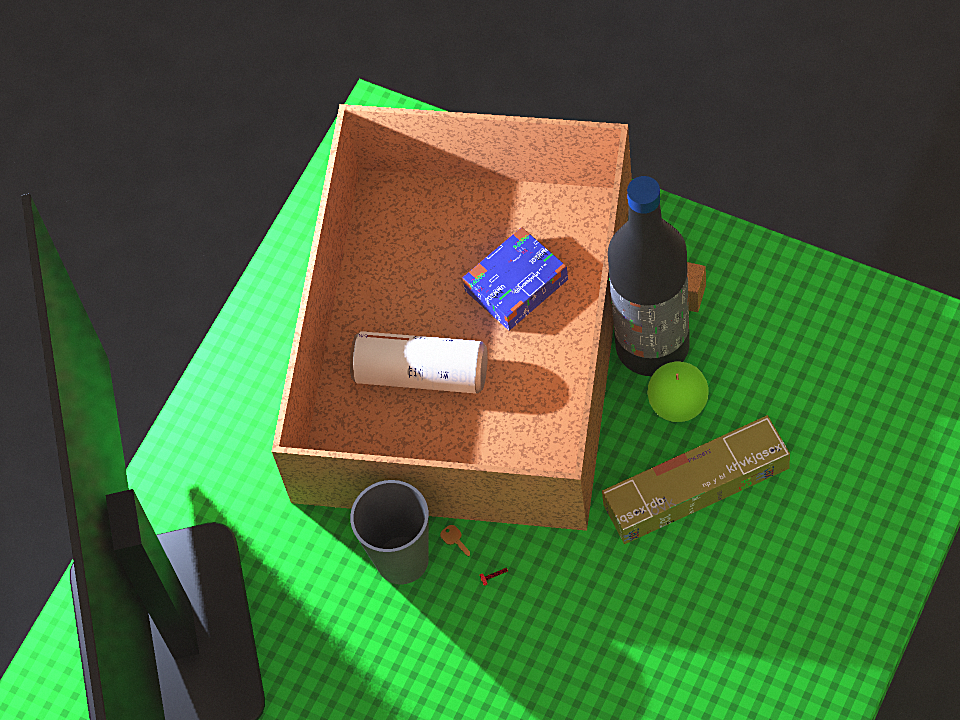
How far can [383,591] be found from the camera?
245.3 cm

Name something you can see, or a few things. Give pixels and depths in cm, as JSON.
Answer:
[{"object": "box", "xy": [696, 479], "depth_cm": 243.9}, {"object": "cup", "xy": [393, 529], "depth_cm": 246.0}]

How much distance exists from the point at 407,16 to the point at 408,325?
1316mm

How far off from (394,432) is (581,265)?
26.8 centimetres

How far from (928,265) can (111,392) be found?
4.894 feet

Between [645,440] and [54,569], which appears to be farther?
[54,569]

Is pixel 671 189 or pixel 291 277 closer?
pixel 291 277

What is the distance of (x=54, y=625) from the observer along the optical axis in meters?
2.47

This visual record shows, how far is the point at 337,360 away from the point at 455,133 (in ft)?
0.87

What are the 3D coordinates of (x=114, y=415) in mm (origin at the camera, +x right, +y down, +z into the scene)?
(-353, 54, 2410)

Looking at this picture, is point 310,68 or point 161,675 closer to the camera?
point 161,675

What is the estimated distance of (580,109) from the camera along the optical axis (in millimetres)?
3701

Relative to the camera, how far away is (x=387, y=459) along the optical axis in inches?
93.93

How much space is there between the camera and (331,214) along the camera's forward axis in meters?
2.56

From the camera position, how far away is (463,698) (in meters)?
2.39

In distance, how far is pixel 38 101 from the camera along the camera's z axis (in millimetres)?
3795

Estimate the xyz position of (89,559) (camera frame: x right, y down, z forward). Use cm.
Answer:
(-32.1, 16.4, 205.0)

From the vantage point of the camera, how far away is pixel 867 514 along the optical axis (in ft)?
8.02
